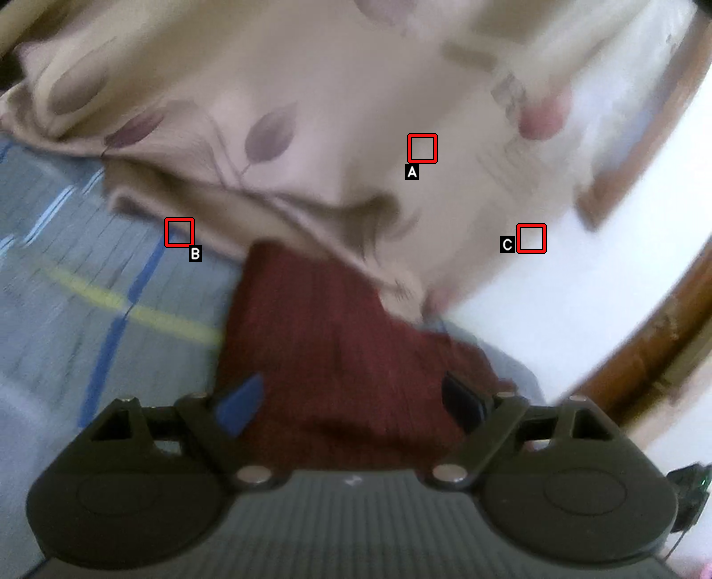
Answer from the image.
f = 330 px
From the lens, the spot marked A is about 325 millimeters away.
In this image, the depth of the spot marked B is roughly 266 millimeters.
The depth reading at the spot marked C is 478 millimeters.
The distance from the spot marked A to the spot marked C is 271 millimeters.
